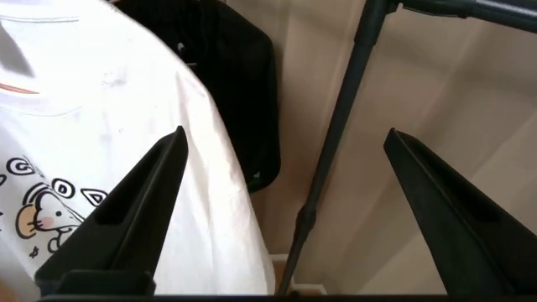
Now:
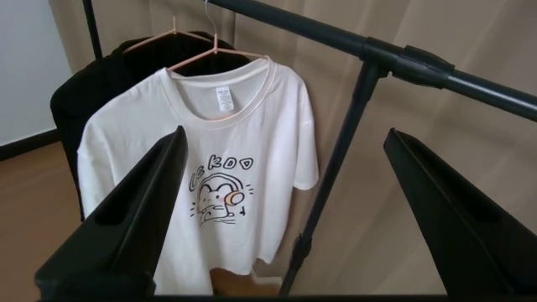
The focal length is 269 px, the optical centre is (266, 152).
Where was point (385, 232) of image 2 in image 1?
[396, 203]
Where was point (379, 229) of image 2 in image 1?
[390, 199]
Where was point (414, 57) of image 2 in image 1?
out of view
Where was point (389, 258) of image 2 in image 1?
[400, 230]
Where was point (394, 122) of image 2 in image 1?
[406, 80]
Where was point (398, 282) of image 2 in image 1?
[410, 253]
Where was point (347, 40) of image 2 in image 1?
out of view
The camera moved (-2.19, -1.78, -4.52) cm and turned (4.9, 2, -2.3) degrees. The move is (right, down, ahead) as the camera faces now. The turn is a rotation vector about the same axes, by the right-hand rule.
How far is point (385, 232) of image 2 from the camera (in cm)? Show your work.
Match in image 1: (396, 203)
Lens distortion: small
Corrected for the turn = (396, 203) rotated by (-4.9, -2, 2.3) degrees = (385, 231)
Shift in y = 231 − 232 = -1 px, too small to triangulate
Depth ≈ 69.2 cm
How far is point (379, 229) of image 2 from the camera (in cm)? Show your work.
Match in image 1: (390, 199)
Lens distortion: small
Corrected for the turn = (390, 199) rotated by (-4.9, -2, 2.3) degrees = (379, 227)
Shift in y = 227 − 229 = -2 px, too small to triangulate
Depth ≈ 69.8 cm
